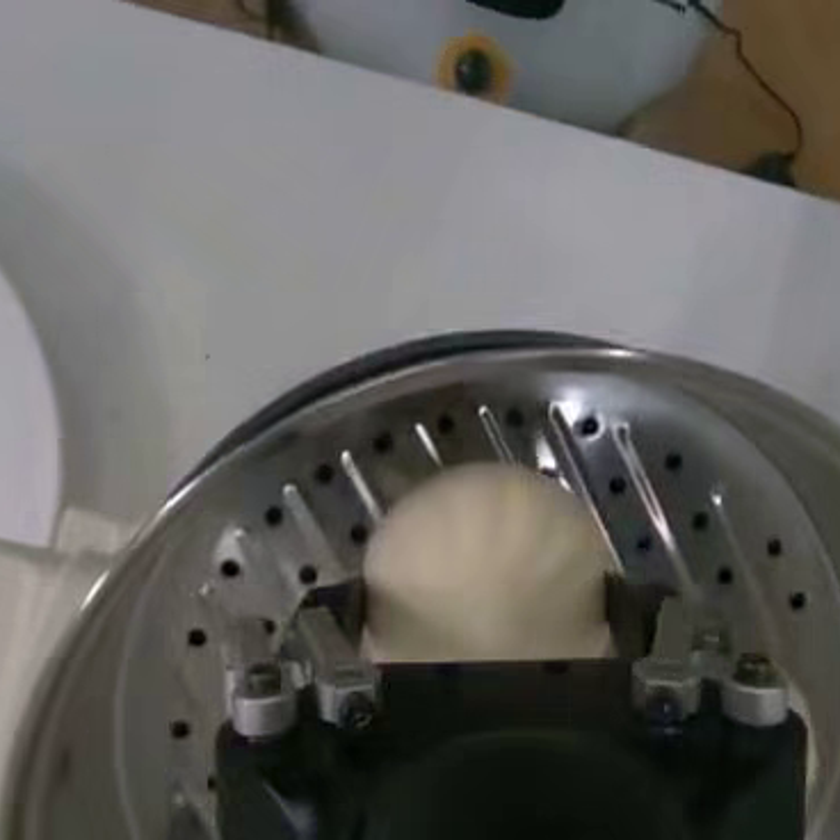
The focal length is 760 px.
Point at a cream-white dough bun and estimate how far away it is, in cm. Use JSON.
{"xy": [487, 560], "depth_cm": 21.6}
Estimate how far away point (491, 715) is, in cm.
14.2
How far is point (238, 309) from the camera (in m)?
0.393
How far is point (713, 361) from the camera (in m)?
0.433
